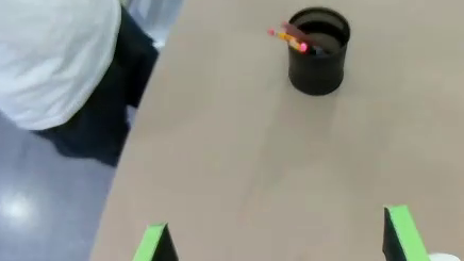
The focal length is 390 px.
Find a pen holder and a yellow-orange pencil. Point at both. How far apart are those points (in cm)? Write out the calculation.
Pen holder: at (317, 69), depth ≈ 49.3 cm
Yellow-orange pencil: at (294, 43), depth ≈ 44.5 cm
Difference across the image ≈ 4.1 cm
Depth difference = 49.3 - 44.5 = 4.8 cm
Total distance = √(difference across the image² + depth difference²) = √(4.1² + 4.8²) = 6.3 cm
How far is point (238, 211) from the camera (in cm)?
49.0
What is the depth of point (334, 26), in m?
0.500
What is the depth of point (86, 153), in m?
0.872
